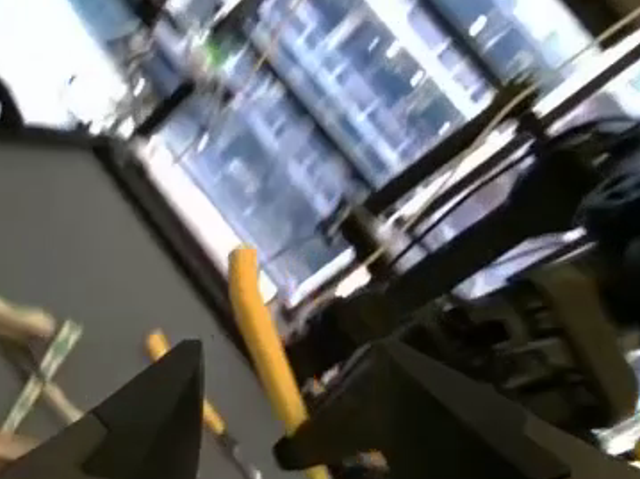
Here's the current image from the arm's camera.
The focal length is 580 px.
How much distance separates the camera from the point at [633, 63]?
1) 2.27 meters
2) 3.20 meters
2
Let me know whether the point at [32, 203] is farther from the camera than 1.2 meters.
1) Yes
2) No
2
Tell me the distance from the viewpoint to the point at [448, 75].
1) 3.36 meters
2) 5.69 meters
1
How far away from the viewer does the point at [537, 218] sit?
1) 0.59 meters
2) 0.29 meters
1
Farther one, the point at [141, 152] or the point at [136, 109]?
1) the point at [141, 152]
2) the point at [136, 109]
2
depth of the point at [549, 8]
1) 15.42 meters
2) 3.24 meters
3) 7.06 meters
2
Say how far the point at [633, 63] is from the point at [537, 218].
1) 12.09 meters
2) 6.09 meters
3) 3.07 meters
3
